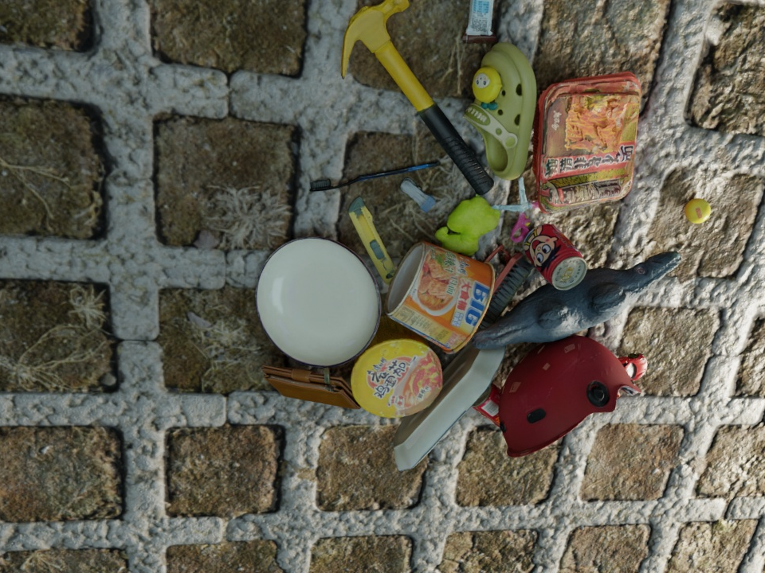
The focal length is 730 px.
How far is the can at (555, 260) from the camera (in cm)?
111.0
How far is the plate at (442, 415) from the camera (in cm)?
115.3
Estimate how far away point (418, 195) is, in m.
1.048
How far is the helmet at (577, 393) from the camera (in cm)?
116.6
